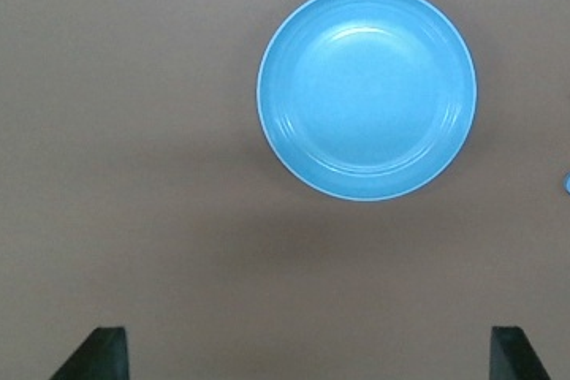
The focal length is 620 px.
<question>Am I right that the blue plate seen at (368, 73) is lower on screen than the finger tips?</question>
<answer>No.</answer>
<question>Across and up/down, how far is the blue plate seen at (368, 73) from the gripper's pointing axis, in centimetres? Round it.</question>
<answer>In the tool frame, pointing the fingers straight at the blue plate seen at (368, 73) calls for a shift of 3 centimetres right and 6 centimetres up.</answer>
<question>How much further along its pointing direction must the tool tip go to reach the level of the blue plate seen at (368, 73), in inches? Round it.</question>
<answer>16 inches or so.</answer>
